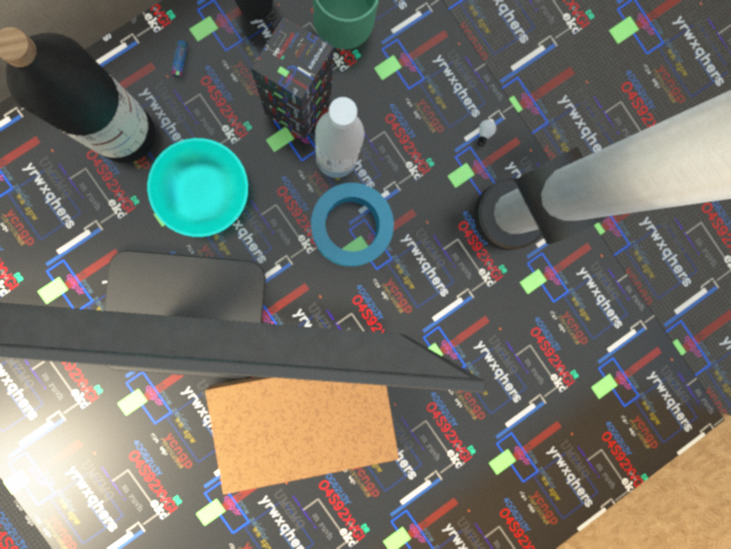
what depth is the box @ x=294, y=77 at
67.4 centimetres
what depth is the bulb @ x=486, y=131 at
86.0 centimetres
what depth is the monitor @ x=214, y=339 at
51.1 centimetres
